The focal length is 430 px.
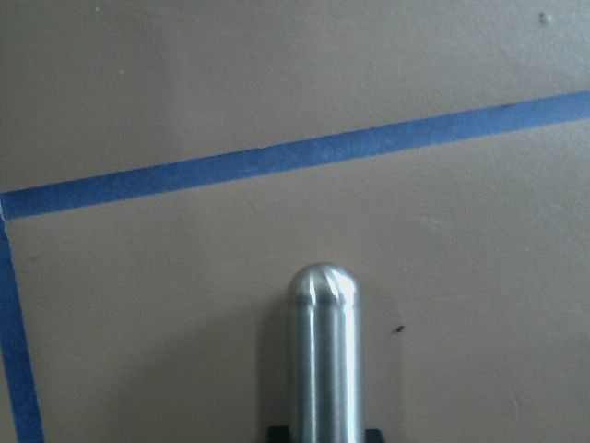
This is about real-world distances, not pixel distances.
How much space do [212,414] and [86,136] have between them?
0.109 metres

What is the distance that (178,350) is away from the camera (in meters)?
0.153

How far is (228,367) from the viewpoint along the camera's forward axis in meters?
0.153

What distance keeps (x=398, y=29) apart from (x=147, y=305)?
0.133m

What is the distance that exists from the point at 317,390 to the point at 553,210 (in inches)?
4.12

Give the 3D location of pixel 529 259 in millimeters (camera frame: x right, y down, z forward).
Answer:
(84, 13, 153)

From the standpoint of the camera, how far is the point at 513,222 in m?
0.153

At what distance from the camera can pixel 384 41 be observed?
153 millimetres

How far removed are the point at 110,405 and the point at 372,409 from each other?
9.4 centimetres

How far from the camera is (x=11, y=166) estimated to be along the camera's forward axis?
0.152 m

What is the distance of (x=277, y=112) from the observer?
0.153 m

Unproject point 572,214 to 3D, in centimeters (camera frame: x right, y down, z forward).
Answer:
(9.9, -0.3, 15.3)

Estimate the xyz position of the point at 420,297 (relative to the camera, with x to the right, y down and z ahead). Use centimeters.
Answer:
(4.5, 2.6, 15.3)

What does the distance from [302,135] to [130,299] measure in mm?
85

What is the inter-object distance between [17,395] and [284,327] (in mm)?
99

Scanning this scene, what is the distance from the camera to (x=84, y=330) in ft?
0.501

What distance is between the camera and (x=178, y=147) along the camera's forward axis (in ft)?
0.501

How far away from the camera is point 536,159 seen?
0.502 ft
